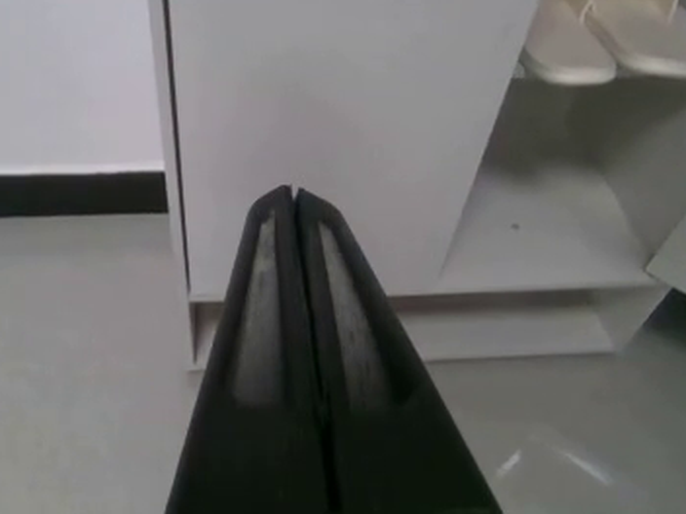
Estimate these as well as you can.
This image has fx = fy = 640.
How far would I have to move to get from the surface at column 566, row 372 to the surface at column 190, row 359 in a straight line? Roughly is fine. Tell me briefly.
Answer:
0.41 m
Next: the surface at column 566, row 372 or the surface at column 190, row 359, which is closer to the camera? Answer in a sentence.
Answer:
The closer one is the surface at column 190, row 359.
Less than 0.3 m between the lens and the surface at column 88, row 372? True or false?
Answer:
False.
